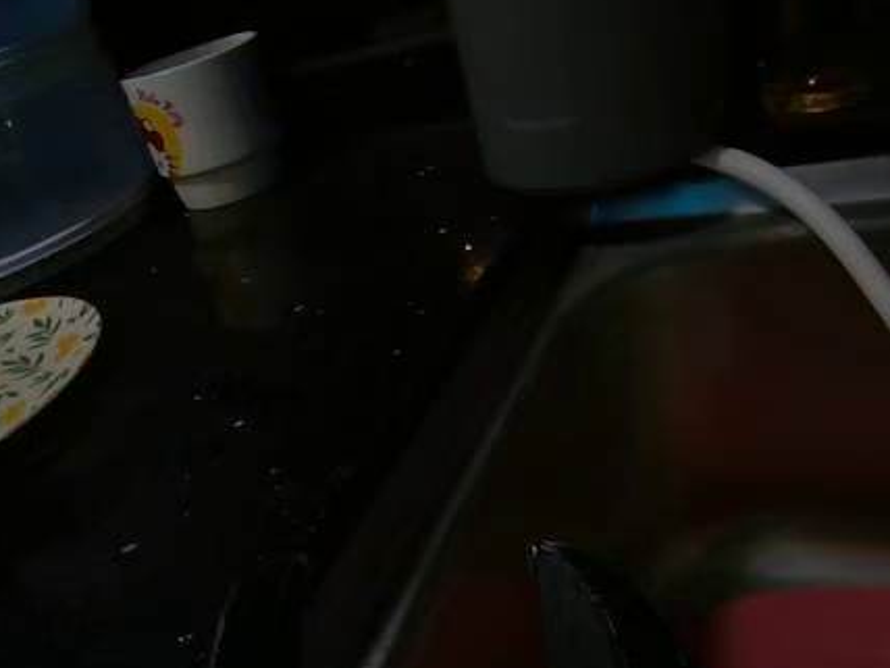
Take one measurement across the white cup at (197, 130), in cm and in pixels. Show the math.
Real size: about 7.4 cm
Edges: (151, 147), (264, 106)
Apparent size = sqrt((264 - 151)^2 + (147 - 106)^2) = 120 px
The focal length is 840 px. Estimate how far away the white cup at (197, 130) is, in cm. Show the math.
Depth = focal length * real size / apparent size = 840 * 7.4 / 120 = 51.8 cm
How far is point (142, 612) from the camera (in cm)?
22.0
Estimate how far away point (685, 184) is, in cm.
37.4
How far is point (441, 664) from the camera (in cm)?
24.2
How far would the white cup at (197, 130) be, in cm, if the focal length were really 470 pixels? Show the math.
Depth = focal length * real size / apparent size = 470 * 7.4 / 120 = 29.0 cm
